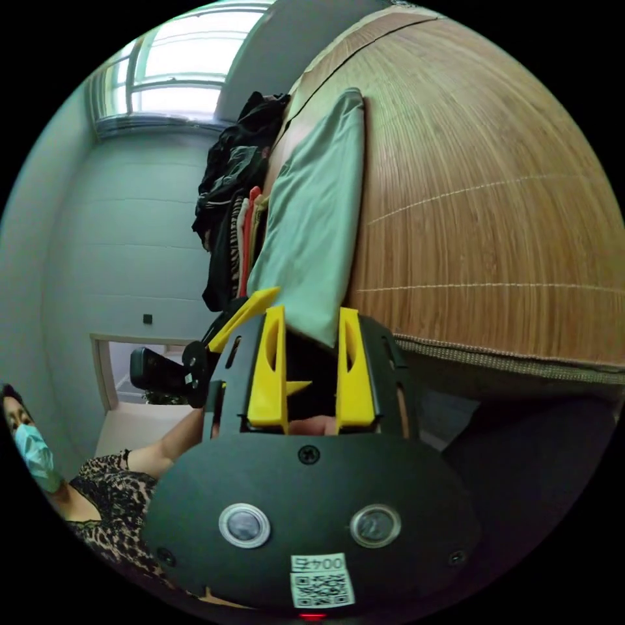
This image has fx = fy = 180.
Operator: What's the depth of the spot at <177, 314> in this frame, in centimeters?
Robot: 176.8 cm.
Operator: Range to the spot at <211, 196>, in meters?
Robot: 0.843 m.
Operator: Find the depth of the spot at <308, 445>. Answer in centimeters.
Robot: 4.7 cm.
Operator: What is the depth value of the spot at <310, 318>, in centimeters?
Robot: 24.2 cm.
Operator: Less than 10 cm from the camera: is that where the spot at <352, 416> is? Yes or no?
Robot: Yes.
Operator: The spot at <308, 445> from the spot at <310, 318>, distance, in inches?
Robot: 7.8 in.
